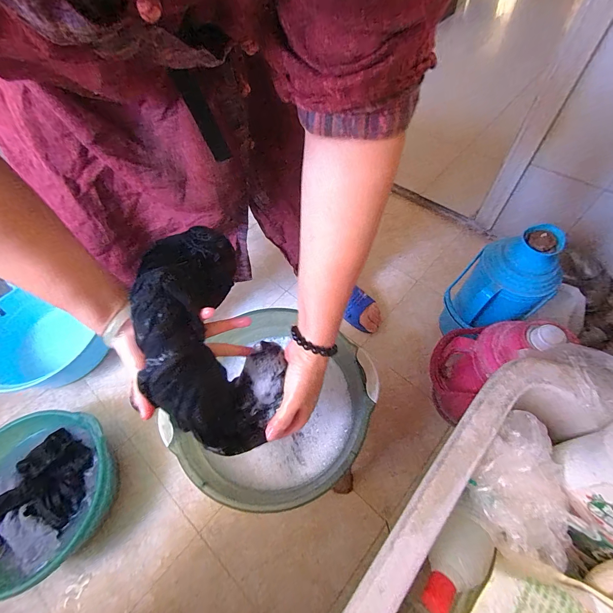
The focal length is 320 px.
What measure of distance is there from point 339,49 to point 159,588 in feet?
3.116

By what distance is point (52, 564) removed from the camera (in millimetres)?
636

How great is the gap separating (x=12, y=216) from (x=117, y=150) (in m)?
0.183

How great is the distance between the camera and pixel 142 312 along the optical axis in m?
0.336

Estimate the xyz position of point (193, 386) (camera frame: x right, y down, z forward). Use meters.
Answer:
(-0.117, 0.082, 0.330)

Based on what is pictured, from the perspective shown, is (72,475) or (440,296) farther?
(440,296)

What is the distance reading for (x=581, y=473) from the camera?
1.060 ft

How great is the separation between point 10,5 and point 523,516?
20.91 inches

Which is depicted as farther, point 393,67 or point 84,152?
point 84,152

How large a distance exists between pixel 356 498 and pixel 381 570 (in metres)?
0.499

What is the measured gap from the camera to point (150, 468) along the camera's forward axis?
80.9 cm

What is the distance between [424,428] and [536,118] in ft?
2.704

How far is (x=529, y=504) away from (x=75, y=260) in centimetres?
53.5

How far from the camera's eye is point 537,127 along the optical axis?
804 millimetres

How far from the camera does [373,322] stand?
36.82 inches

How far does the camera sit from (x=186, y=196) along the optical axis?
503 mm

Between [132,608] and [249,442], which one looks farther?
[132,608]

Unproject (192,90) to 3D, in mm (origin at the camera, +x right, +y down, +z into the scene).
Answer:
(-129, -244, 363)

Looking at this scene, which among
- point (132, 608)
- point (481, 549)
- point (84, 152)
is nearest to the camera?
point (481, 549)

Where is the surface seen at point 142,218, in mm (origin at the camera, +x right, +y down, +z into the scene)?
(-289, -155, 563)

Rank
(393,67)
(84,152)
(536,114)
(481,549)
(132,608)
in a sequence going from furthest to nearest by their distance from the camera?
1. (536,114)
2. (132,608)
3. (84,152)
4. (481,549)
5. (393,67)

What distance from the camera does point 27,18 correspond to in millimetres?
152

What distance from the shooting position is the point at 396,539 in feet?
0.990
